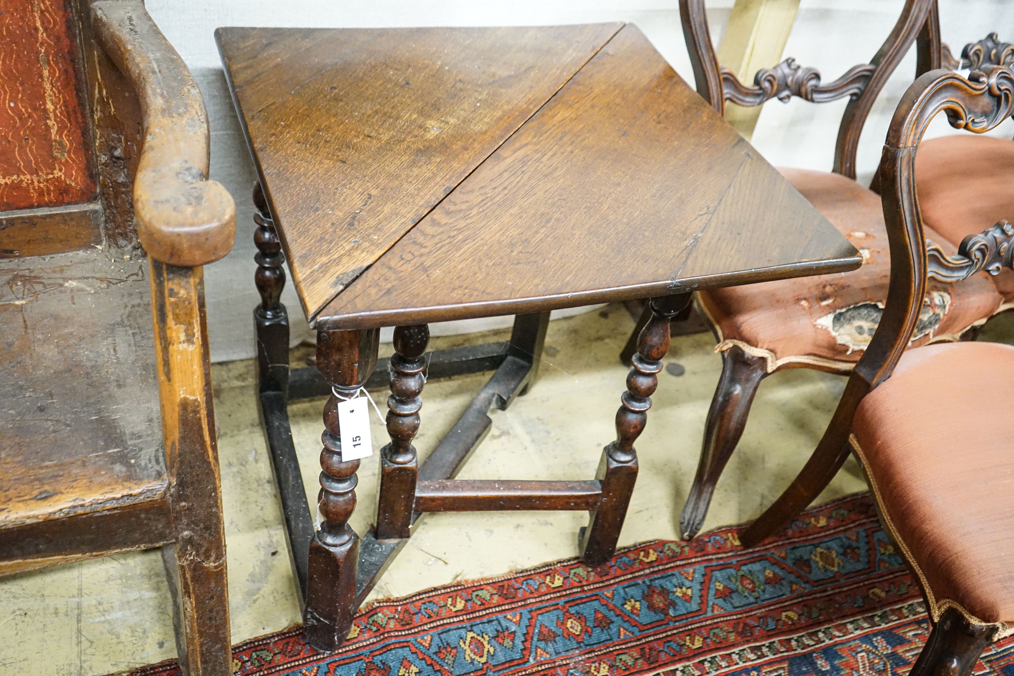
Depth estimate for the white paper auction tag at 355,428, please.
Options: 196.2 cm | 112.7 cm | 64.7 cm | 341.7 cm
196.2 cm
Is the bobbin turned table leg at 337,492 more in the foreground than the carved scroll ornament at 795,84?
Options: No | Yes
Yes
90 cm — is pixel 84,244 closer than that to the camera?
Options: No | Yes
No
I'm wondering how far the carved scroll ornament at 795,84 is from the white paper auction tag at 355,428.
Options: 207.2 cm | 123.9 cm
123.9 cm
